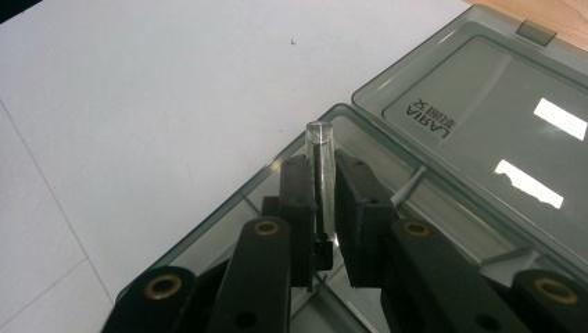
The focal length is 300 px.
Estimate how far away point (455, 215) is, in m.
0.15
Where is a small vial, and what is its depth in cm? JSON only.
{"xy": [319, 129], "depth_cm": 9.4}
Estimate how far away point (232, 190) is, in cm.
17.5
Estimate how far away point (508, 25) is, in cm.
20.0
